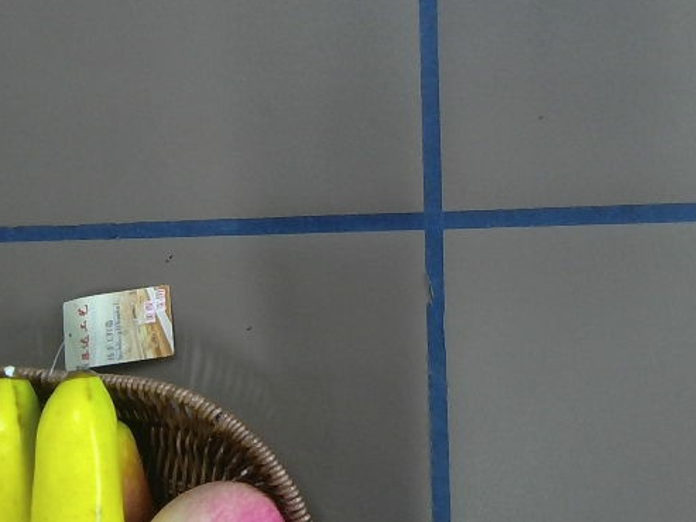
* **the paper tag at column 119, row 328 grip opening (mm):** 42
